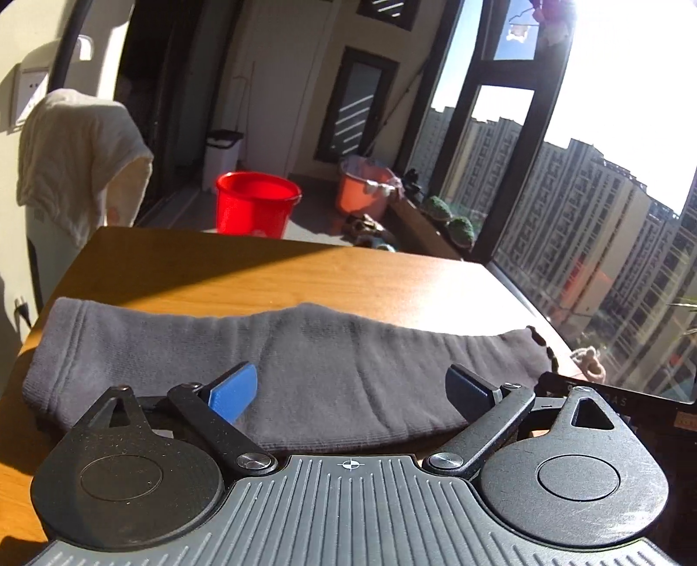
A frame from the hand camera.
The depth of pixel (x=400, y=190) exceeds that of the flat dark-grey knitted garment @ (x=279, y=362) by 184 cm.
Measured from the camera, pixel (x=448, y=337) is 30 cm away.
Pixel (x=618, y=339) is at a depth of 82 cm.
